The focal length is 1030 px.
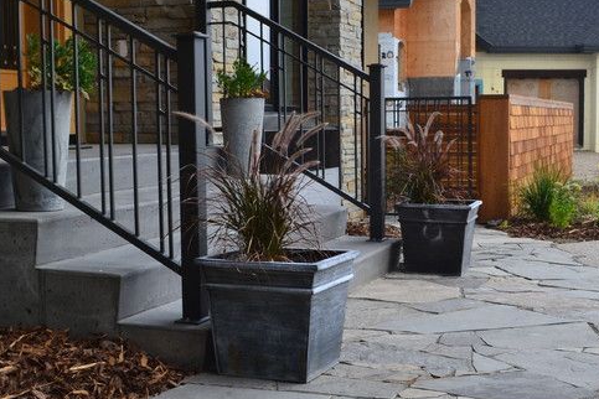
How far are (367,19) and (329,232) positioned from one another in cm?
732

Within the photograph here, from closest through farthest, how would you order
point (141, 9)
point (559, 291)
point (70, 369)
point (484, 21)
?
1. point (70, 369)
2. point (559, 291)
3. point (141, 9)
4. point (484, 21)

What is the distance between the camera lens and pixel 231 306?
4.17 m

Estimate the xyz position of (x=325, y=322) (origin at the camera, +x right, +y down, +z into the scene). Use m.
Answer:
(0.11, 0.51, 4.25)

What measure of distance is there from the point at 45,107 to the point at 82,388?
1.47 m

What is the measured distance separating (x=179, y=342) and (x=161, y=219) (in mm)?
552

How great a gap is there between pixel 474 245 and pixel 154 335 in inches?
185

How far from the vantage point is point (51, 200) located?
4977mm

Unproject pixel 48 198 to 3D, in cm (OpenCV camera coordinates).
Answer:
(-119, 0, 497)

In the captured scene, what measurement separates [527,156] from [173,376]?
768cm

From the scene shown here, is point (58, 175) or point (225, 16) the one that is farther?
point (225, 16)

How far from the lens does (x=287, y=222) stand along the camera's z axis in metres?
4.31

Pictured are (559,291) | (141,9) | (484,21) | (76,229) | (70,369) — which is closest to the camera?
(70,369)

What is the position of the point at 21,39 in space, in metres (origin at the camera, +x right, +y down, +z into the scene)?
(-1.82, -1.05, 6.86)

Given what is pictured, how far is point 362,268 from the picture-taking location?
21.4ft

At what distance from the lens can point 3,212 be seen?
4.90m

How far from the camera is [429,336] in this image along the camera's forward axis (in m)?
5.06

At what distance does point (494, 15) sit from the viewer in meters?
29.3

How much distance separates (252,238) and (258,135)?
71 centimetres

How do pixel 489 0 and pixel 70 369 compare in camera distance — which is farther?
pixel 489 0

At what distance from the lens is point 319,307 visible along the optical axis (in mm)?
4159

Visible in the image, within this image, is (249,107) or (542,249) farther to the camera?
(542,249)

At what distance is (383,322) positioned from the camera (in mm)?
5381
